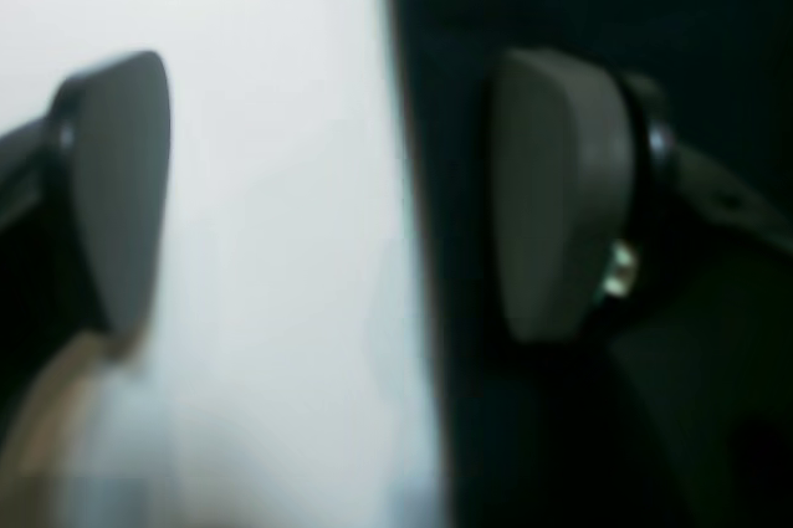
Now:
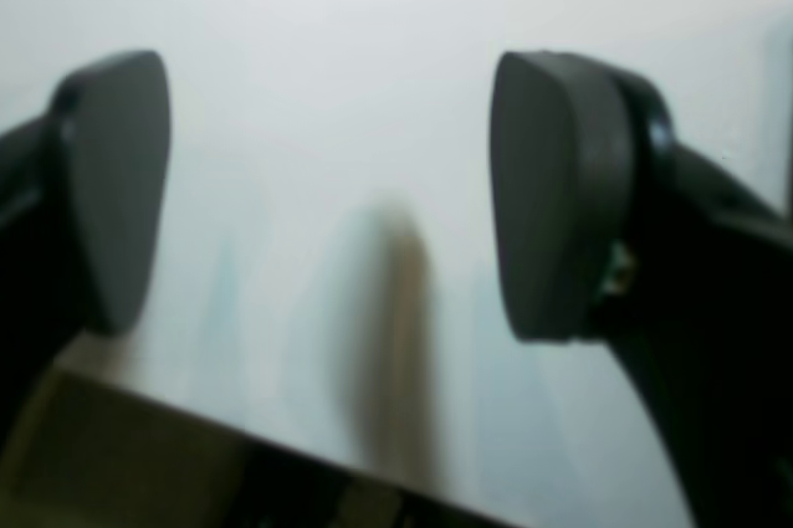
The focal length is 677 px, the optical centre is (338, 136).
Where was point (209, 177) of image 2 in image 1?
out of view
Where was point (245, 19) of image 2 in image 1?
out of view
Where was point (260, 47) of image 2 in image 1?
out of view
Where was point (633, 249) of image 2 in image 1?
on the gripper
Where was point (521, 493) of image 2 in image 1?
out of view
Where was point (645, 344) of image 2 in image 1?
on the gripper
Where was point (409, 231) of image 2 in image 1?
out of view
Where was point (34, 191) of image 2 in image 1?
on the gripper
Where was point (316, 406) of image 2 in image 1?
out of view
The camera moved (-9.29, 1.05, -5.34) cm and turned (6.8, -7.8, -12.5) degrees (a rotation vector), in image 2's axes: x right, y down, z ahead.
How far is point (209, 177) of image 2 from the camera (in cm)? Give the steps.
Match in image 1: out of view, so can't triangulate
Estimated depth ≈ 15.7 cm
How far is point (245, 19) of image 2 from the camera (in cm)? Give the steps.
Match in image 1: out of view, so can't triangulate
Estimated depth ≈ 15.7 cm
